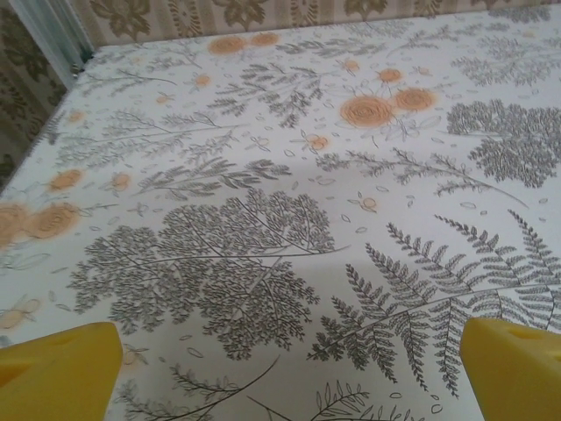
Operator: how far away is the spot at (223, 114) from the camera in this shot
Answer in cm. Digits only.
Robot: 28.6
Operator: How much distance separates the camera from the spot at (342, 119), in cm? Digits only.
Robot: 26.8
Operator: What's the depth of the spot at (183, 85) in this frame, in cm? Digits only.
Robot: 32.1
